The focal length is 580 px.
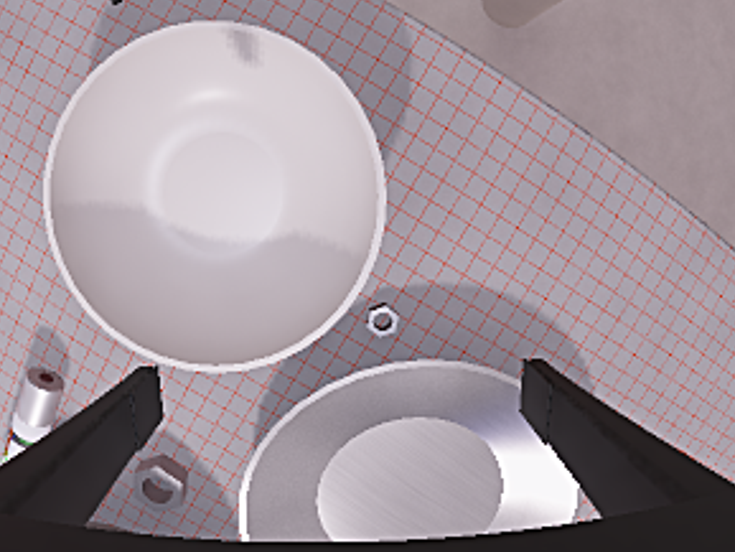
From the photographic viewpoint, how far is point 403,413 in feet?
0.888

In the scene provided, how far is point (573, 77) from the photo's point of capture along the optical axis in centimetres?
83.5

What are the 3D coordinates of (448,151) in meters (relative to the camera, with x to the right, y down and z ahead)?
(0.037, -0.055, 0.252)

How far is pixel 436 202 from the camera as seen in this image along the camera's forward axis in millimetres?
256

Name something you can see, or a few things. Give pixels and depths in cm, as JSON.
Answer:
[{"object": "battery", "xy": [34, 410], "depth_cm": 24.6}, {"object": "bowl", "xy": [214, 197], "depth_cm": 24.6}, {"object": "plate", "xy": [405, 461], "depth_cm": 27.9}, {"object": "nut", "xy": [382, 329], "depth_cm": 26.3}]

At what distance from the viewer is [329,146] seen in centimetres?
23.4

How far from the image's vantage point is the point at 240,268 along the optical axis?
0.830 ft

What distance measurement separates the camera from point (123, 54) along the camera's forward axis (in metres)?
0.197

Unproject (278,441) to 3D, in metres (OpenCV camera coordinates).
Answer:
(-0.040, 0.075, 0.253)

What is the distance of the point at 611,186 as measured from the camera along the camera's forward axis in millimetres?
259

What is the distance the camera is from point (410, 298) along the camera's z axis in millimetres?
265
